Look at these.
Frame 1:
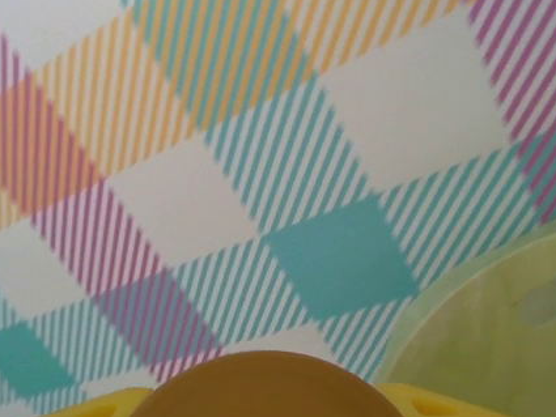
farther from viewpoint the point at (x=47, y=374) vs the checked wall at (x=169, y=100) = The point at (x=47, y=374).
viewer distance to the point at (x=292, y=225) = 14.5 in.
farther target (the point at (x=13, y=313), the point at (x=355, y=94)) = The point at (x=13, y=313).
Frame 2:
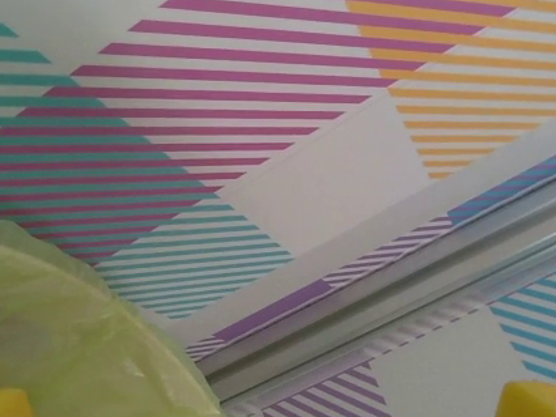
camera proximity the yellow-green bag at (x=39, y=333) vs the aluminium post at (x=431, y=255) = The yellow-green bag.
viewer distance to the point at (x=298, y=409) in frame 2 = 14.3 in.
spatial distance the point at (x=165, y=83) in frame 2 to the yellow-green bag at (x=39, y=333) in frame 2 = 4.1 in.
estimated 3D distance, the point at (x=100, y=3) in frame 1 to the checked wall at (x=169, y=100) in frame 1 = 2.8 in.
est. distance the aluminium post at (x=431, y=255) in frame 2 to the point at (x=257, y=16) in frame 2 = 8.5 in.
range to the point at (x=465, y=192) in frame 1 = 13.1 in.
